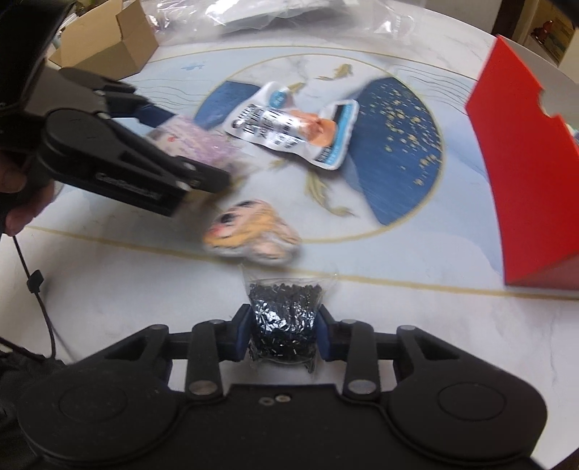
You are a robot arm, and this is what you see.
Prompt: From the viewpoint of this shot, is the spot at pixel (249, 315) under 300 millimetres away? Reply YES or NO.
Response: YES

Prompt: Where in the image can you see any bag?
Response: (253, 231)

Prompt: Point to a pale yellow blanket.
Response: No pale yellow blanket in this image

